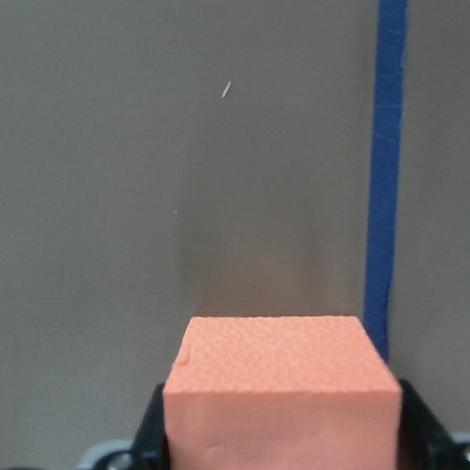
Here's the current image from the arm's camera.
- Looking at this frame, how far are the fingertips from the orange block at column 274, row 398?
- 49 millimetres
